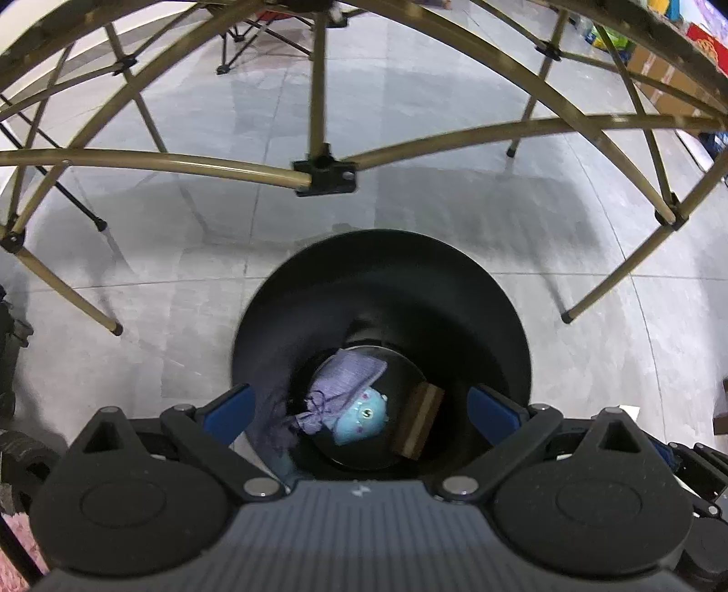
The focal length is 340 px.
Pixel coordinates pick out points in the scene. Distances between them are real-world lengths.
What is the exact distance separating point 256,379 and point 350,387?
0.615 feet

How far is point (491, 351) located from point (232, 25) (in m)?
0.307

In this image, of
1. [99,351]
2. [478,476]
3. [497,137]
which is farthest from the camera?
[99,351]

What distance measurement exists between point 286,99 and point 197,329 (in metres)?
0.638

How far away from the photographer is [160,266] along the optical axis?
0.555 m

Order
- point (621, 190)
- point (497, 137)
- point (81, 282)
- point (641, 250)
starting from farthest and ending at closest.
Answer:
point (621, 190) > point (81, 282) > point (641, 250) > point (497, 137)

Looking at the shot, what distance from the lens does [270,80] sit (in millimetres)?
808

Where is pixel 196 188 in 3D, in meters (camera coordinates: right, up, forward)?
(-0.353, 0.246, 0.631)

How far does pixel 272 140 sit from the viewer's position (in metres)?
0.691

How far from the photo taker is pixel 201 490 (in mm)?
54

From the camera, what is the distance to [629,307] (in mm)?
552

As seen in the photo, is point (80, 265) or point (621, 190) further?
point (621, 190)

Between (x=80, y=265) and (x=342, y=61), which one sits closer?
(x=80, y=265)

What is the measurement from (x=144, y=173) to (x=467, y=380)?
32.08 inches

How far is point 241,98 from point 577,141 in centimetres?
96.4

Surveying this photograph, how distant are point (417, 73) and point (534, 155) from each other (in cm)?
44.0

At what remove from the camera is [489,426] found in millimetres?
114

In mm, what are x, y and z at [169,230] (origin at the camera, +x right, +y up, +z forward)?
(-384, 149, 588)

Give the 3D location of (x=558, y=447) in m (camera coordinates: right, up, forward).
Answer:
(0.058, -0.042, 0.082)

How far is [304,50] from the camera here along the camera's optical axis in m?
0.844

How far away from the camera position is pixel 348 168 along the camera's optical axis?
0.236 metres

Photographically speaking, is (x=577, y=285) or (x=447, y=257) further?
(x=577, y=285)

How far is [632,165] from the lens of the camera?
19.9 cm
